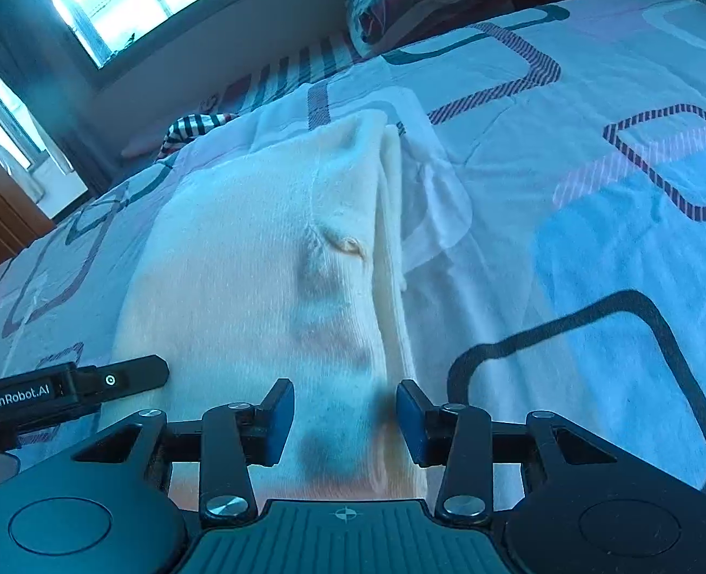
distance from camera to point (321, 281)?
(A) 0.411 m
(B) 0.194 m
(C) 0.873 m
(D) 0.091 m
B
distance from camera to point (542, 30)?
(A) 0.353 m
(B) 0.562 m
A
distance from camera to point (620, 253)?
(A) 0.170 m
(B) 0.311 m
A
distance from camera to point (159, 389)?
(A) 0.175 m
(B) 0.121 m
A
